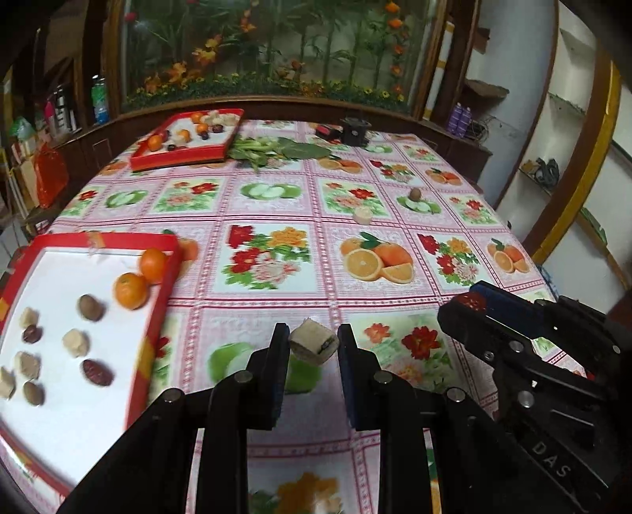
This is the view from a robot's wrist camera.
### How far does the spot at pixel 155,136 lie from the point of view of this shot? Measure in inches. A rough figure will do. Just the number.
14

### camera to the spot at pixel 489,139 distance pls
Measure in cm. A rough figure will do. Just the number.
113

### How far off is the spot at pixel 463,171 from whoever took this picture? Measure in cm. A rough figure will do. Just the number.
122

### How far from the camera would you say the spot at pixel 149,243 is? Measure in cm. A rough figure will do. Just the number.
20

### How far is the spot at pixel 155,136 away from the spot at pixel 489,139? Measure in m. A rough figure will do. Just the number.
1.76

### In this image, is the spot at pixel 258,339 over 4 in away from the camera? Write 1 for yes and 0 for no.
1

